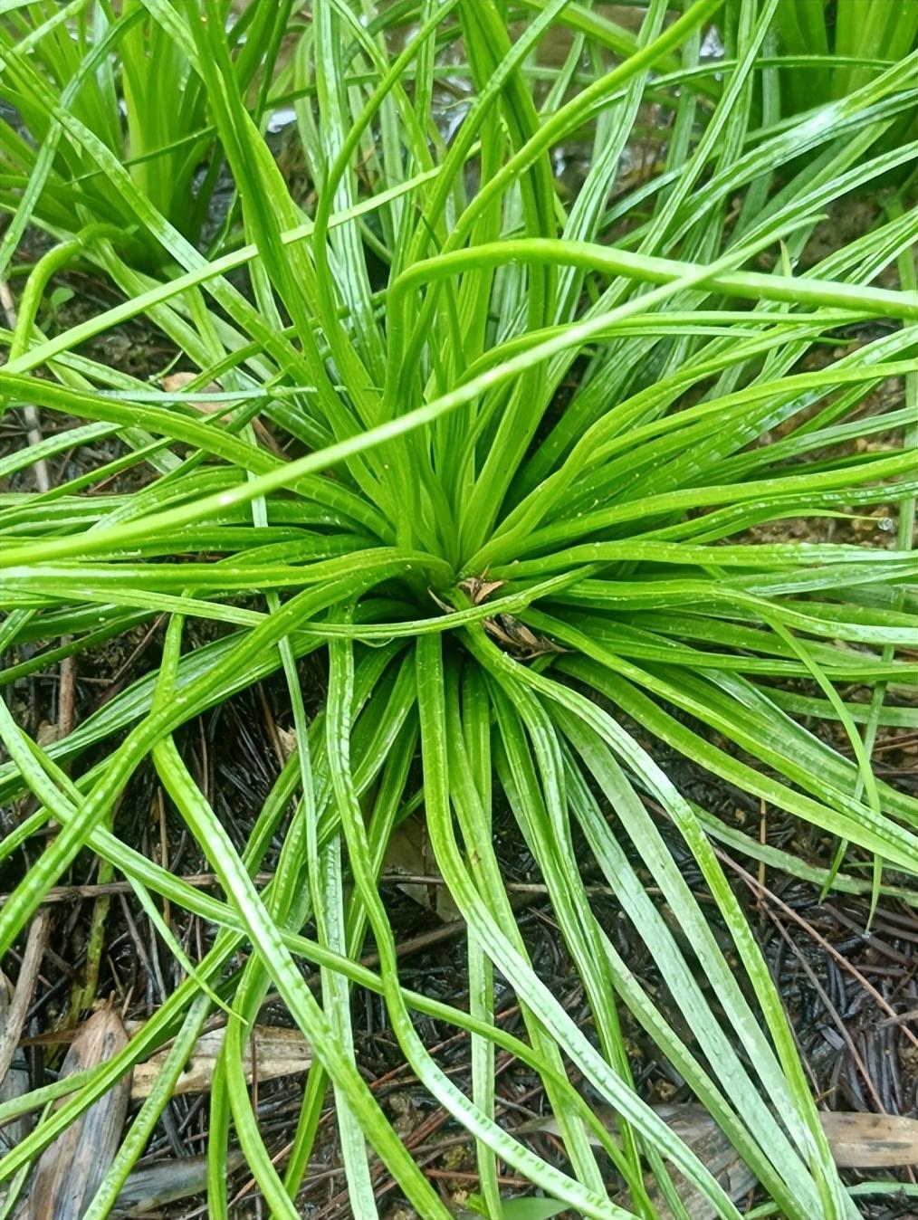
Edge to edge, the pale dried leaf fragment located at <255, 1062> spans 21 millimeters.
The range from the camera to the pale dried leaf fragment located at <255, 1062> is 392 millimeters.
